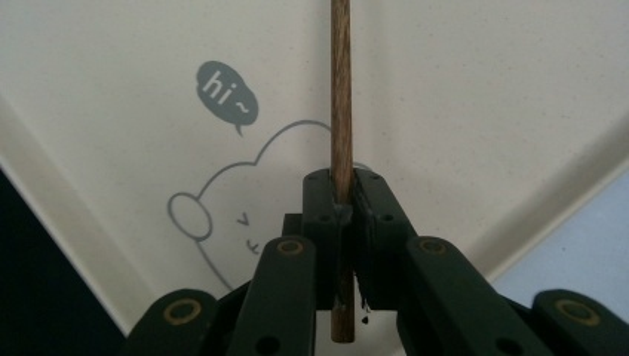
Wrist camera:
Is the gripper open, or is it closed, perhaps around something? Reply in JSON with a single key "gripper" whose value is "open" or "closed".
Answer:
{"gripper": "closed"}
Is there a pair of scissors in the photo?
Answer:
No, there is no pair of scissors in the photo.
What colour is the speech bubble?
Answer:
The speech bubble is grey.
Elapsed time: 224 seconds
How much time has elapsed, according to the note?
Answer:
According to the note, 224 seconds have elapsed.
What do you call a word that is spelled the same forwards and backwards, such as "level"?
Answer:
A word that is spelled the same forwards and backwards is called a palindrome.
What distance separates the tray located at [475, 89] from the camera? I need it in inches. No need to be exact.
Answer:
5 inches.
